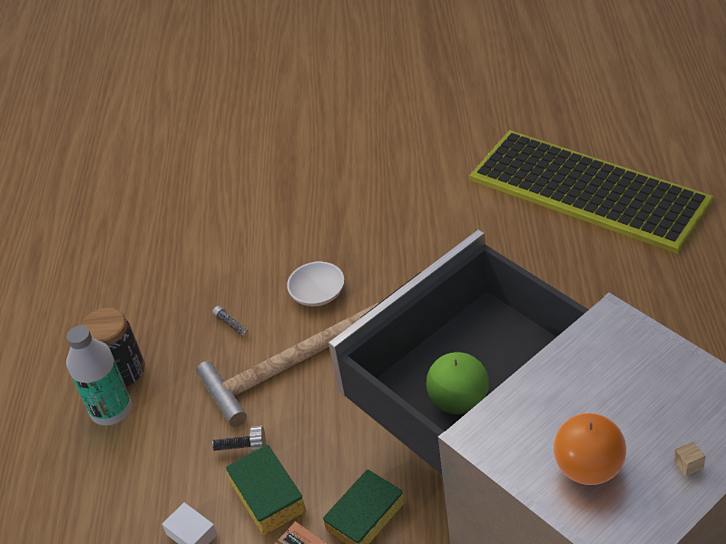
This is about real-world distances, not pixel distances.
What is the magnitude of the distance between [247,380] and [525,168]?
585 millimetres

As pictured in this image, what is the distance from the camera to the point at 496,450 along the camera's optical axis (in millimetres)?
1203

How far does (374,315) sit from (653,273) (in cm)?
50.4

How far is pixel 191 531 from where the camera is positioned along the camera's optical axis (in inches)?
55.61

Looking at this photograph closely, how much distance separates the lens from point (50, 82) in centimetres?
218.8

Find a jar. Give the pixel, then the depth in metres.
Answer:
[117, 341], 1.564 metres

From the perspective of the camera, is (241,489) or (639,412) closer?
(639,412)

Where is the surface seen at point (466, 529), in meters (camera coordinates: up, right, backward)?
(-0.297, 0.120, -1.310)

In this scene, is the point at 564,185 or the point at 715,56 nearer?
the point at 564,185

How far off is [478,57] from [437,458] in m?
0.998

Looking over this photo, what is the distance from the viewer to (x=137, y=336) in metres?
1.690

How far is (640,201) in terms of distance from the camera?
5.720 feet

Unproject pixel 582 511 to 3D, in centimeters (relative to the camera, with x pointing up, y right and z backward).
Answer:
(-24.1, 22.0, -113.9)

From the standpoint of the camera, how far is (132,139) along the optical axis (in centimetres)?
203.1

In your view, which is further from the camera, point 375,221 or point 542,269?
point 375,221

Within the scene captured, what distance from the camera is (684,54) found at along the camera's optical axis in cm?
201.7

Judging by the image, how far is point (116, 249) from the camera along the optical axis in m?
1.830

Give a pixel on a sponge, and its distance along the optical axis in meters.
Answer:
(266,490), 1.428 meters

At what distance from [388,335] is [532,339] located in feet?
0.618
